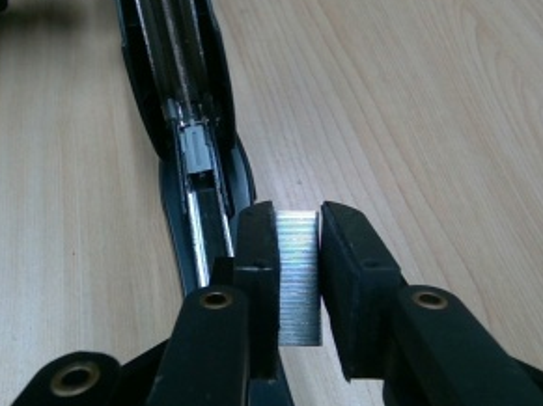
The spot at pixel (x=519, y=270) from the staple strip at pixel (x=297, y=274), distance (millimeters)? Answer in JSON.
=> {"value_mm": 172}
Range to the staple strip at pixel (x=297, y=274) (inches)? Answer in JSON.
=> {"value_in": 3.9}
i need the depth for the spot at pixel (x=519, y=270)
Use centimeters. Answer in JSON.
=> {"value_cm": 21.6}
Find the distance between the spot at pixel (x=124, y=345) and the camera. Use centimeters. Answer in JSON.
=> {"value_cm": 20.1}
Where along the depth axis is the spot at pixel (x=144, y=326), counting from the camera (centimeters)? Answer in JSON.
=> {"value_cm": 20.5}
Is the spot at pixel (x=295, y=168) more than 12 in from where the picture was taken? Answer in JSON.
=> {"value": false}
